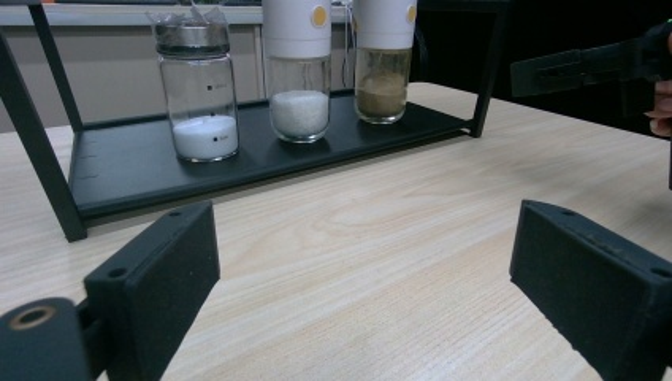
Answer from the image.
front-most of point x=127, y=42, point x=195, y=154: point x=195, y=154
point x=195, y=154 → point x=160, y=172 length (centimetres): 3.1
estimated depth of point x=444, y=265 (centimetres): 19.9
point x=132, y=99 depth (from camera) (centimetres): 140.2
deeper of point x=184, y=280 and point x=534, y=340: point x=534, y=340
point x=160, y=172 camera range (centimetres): 27.6
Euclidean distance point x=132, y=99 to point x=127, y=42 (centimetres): 21.9
